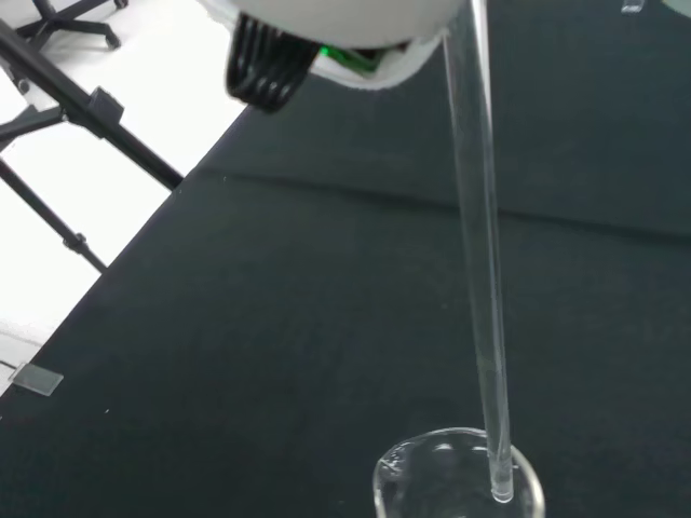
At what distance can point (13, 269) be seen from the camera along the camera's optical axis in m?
1.85

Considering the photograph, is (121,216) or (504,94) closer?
(504,94)

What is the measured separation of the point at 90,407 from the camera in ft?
1.59

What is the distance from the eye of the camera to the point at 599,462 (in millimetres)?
376

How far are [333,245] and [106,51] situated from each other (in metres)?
2.43

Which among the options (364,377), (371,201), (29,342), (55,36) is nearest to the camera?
(364,377)

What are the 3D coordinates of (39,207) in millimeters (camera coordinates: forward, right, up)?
(1280, -594, 101)

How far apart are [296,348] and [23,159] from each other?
211.3 centimetres

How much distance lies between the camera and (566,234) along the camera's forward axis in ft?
1.61

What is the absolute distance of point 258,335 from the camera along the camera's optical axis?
0.49 meters

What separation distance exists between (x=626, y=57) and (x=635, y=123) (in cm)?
10.0

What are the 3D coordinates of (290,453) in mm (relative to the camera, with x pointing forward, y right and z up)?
(422, -37, -124)

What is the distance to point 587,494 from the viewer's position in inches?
14.38

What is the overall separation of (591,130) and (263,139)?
1.015ft

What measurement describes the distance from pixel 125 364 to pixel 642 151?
0.44 meters

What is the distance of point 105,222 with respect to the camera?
6.256 feet

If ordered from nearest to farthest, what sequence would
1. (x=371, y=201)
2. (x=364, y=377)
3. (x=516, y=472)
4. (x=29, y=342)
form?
(x=516, y=472)
(x=364, y=377)
(x=371, y=201)
(x=29, y=342)

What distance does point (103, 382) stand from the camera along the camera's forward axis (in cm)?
49.8

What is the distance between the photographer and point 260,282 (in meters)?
0.53

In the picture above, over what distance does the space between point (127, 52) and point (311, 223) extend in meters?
2.31

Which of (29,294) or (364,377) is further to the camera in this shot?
(29,294)

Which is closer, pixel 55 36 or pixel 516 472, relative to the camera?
pixel 516 472

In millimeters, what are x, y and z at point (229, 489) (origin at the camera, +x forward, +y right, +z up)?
(416, -75, -144)
